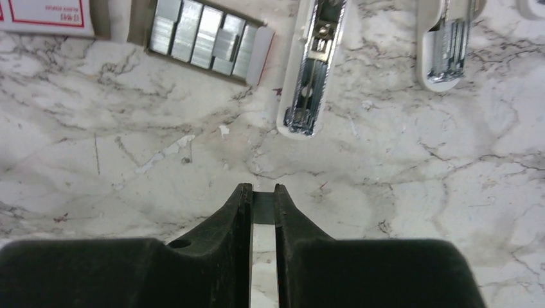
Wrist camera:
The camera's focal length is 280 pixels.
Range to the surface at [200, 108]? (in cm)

Roughly 19.3 centimeters.

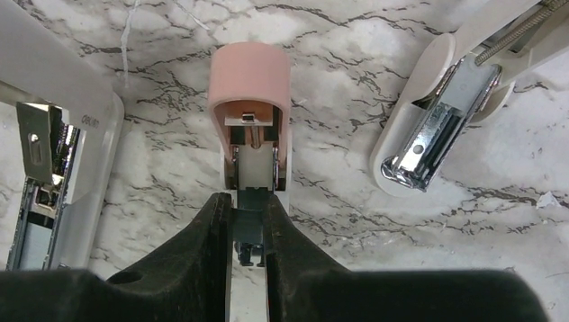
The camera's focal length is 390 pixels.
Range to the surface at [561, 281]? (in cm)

Roughly 19.1 centimeters.

